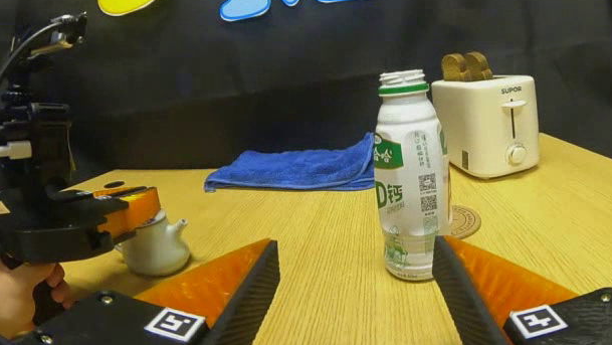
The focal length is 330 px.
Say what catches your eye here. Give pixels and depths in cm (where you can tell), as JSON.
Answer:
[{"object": "counter", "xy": [333, 339], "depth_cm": 20.0}, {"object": "white toaster", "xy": [489, 127], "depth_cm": 38.7}, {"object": "small white teapot", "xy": [156, 247], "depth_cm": 29.9}, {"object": "water bottle", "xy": [410, 188]}]

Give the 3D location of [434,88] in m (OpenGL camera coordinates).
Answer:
(0.230, 0.166, -0.519)

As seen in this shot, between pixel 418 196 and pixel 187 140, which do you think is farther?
pixel 187 140

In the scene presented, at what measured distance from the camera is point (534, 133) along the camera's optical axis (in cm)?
38.0

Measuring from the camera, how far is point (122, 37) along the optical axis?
65.3 centimetres

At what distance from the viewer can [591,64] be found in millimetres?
465

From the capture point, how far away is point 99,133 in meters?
0.755

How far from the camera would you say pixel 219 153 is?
73.4cm

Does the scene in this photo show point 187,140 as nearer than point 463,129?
No

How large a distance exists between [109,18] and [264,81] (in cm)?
50.2

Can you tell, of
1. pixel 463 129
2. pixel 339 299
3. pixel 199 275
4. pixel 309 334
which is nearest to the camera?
pixel 199 275

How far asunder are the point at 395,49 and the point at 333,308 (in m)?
0.537

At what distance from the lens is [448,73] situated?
481 mm

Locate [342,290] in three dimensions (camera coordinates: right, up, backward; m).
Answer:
(0.027, -0.117, -0.260)

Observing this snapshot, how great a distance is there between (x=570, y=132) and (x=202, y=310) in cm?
78.8

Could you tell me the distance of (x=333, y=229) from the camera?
15.08 inches

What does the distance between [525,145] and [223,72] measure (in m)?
0.595

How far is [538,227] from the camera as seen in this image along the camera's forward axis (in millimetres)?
266
